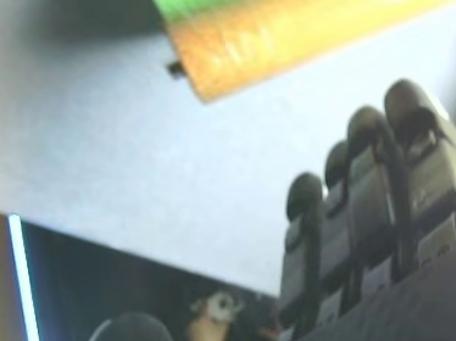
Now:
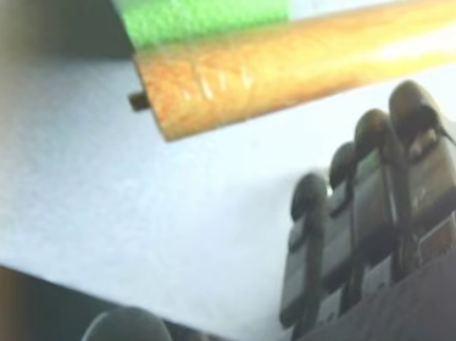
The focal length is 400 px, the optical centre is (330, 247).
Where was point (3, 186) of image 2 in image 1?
[63, 163]
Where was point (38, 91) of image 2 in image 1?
[84, 72]
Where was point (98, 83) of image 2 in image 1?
[134, 58]
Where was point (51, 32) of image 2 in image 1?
[90, 14]
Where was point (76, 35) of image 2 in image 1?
[111, 15]
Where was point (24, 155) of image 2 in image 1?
[79, 132]
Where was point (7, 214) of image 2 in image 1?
[70, 188]
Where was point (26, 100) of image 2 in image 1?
[74, 81]
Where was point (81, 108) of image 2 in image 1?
[122, 84]
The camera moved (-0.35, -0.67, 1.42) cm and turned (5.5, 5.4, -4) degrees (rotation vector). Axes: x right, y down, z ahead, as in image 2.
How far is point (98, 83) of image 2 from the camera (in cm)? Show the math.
In image 1: (134, 58)
Lens distortion: small
Corrected for the turn = (134, 58) rotated by (-5.5, -5.4, 4) degrees = (107, 81)
Disparity in x = 107 − 98 = 9 px, too small to triangulate
Estimated depth ≈ 17.2 cm
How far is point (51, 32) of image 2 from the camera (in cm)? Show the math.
In image 1: (90, 14)
Lens distortion: small
Corrected for the turn = (90, 14) rotated by (-5.5, -5.4, 4) degrees = (66, 34)
Disparity in x = 66 − 51 = 15 px
Pixels from centre = 66 − 330 = -264 px
Depth = (focal length × move right − pixels from centre × move ahead) / disparity = (400 × (-0.35) − (-264) × 1.42) / 15 = (-140 − (-374.88)) / 15 = 234.88 / 15 = 15.7 cm
